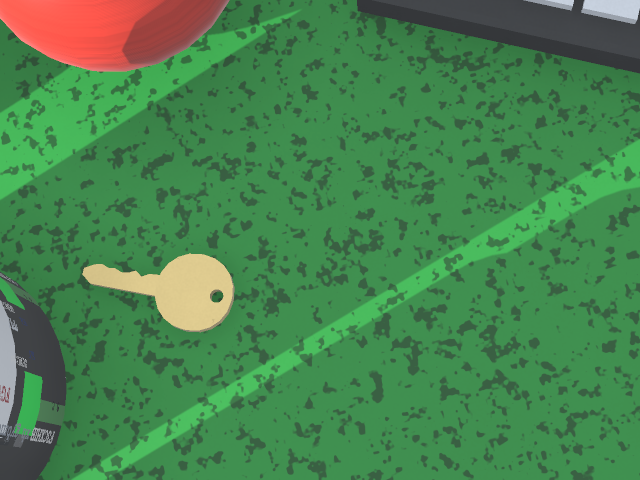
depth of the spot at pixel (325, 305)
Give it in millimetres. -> Seen from the camera, the spot at pixel (325, 305) lies at a depth of 321 mm.
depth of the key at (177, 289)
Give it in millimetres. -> Seen from the camera, the key at (177, 289) lies at a depth of 321 mm.
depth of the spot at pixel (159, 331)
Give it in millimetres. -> Seen from the camera, the spot at pixel (159, 331) lies at a depth of 322 mm.
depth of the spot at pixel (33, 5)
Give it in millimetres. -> Seen from the camera, the spot at pixel (33, 5) lies at a depth of 288 mm.
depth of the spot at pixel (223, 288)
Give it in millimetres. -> Seen from the camera, the spot at pixel (223, 288) lies at a depth of 321 mm.
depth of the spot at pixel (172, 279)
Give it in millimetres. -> Seen from the camera, the spot at pixel (172, 279) lies at a depth of 322 mm.
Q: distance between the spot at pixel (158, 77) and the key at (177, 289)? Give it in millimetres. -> The spot at pixel (158, 77) and the key at (177, 289) are 69 mm apart.
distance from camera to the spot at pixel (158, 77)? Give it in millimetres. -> In camera coordinates, the spot at pixel (158, 77) has a depth of 341 mm.
